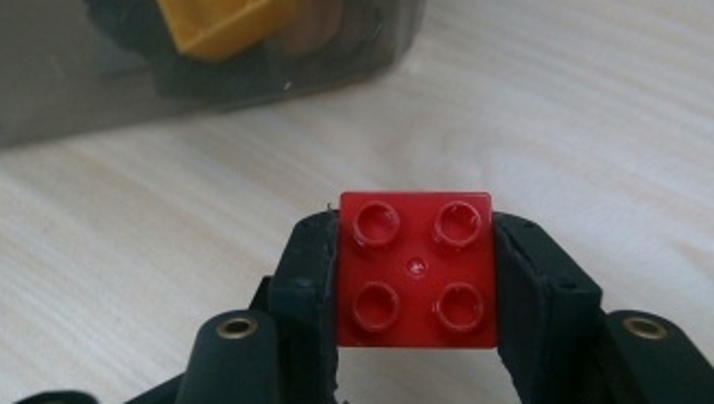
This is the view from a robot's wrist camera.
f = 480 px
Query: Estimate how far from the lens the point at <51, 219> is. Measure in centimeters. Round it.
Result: 17 cm
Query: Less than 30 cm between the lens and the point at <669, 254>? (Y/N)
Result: Y
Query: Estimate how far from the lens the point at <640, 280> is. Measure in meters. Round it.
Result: 0.14 m
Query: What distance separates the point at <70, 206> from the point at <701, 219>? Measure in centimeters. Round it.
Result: 21 cm
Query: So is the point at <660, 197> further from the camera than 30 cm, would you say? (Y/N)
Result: N
